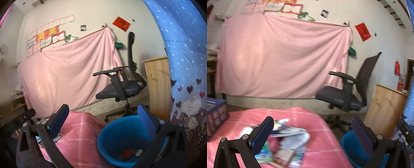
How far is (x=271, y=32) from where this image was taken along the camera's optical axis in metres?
0.964

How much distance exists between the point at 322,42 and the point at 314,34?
0.146 metres

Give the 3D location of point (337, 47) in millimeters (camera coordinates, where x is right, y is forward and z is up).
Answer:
(383, 1192, 520)

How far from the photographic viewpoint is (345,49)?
3.846ft

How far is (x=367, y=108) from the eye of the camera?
1622mm

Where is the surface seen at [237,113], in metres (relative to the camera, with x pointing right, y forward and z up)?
(-0.303, 0.277, -0.118)

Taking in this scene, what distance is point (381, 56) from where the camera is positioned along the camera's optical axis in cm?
151.2

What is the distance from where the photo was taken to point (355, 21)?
3.986 feet

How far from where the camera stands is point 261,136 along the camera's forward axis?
67 mm

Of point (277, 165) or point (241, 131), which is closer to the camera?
point (277, 165)

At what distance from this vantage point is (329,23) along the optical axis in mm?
1131

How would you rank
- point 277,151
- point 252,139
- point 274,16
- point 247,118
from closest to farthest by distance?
point 252,139 < point 277,151 < point 247,118 < point 274,16

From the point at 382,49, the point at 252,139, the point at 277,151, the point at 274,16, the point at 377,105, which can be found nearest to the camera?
the point at 252,139

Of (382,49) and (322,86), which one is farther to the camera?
(382,49)

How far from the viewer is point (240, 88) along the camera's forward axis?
96.5 cm

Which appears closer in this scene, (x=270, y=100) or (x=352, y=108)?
(x=352, y=108)

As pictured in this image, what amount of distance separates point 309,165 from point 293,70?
1076 mm

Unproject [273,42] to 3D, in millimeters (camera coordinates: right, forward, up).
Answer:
(-462, 1000, 529)

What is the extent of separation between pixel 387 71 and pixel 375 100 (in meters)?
1.714

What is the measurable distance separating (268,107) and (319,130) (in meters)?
1.121

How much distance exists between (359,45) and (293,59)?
1.117 metres

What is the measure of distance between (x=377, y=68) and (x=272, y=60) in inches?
76.09

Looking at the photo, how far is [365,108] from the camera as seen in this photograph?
1.605m
